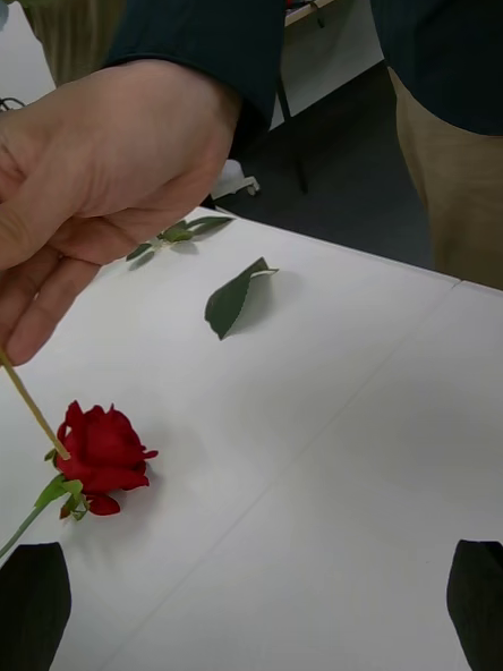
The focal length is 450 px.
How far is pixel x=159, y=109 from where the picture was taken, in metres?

The camera is 0.176m from pixel x=159, y=109.

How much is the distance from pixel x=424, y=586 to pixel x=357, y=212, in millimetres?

About 1865mm.

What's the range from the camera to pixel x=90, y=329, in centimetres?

55.0cm from the camera.

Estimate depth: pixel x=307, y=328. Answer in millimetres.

431mm or so.

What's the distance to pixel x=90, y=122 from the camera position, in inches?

6.2in from the camera.

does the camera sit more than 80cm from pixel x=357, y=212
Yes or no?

yes

